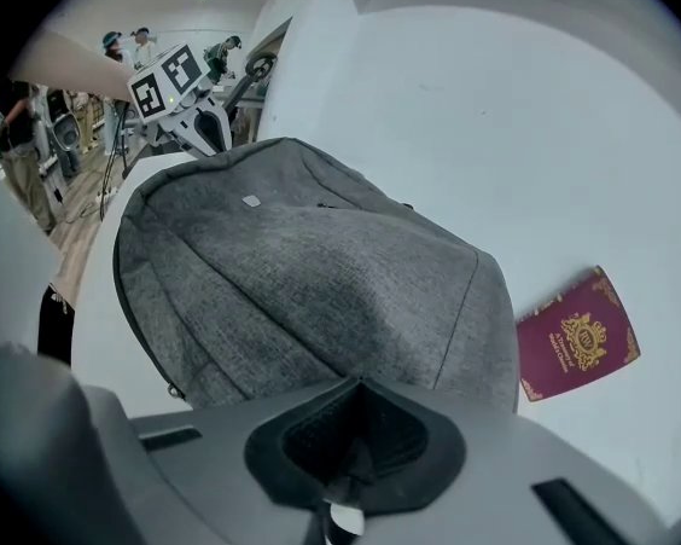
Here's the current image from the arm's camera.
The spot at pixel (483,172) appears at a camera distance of 0.27 meters.
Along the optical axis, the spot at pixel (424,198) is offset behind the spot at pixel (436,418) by 0.35 meters.
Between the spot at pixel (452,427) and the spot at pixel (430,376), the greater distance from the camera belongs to the spot at pixel (430,376).
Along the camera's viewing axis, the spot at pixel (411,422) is 0.06 meters out.
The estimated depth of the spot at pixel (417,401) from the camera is 0.07 meters.
